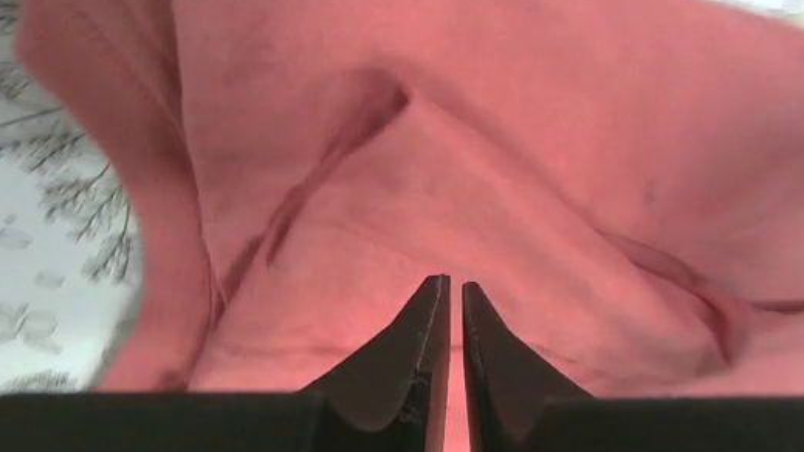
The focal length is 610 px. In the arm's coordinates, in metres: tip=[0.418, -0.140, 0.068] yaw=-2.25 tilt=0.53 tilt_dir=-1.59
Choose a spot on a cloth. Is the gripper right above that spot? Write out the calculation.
Cloth: at (702, 198)
Spot straight below the gripper: (389, 205)
Error right in the picture ≈ 0.135 m
Error up in the picture ≈ -0.031 m
Picture right, in the arm's axes = (cos(yaw), sin(yaw)) = (cos(-2.25), sin(-2.25)) = (-0.628, -0.778)
Picture up, in the arm's axes = (-sin(yaw), cos(yaw)) = (0.778, -0.628)
Move = error right × picture right + error up × picture up = 0.135 × (-0.628, -0.778) + (-0.031) × (0.778, -0.628) = (-0.109, -0.086) m
Goal = tip + move = (0.418, -0.140) + (-0.109, -0.086) = (0.309, -0.226) m
Length of the move = √((-0.109)² + (-0.086)²) = 0.139 m
Lined up (within 0.02 m)? 0.139 ≥ 0.02, so no
